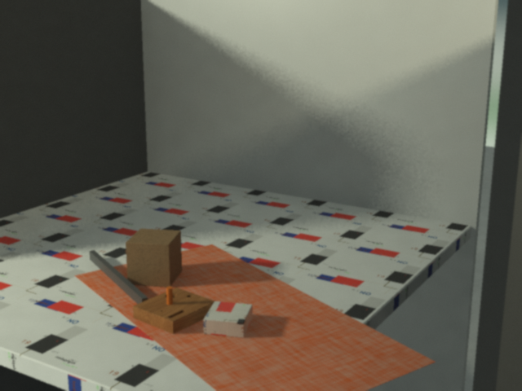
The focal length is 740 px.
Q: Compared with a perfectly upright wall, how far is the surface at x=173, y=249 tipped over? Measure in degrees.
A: 0 deg
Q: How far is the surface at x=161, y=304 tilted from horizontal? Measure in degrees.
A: 0 deg
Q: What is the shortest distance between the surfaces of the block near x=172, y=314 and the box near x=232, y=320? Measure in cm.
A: 0.4 centimetres
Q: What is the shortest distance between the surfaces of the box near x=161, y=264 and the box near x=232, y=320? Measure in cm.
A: 13.4 centimetres
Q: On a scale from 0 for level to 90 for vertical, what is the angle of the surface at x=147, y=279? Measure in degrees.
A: 90 deg
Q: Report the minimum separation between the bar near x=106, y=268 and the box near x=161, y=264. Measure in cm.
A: 0.6 centimetres
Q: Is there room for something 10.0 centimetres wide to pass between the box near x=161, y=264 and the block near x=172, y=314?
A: no
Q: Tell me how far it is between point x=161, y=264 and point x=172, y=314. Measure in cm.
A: 15.3 centimetres
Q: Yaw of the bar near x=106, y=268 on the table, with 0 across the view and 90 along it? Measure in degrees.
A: 59 deg
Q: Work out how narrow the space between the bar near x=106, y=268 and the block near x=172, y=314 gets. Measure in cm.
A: 1.2 centimetres
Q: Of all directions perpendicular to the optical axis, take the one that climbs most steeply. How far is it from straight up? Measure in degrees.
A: 16 deg
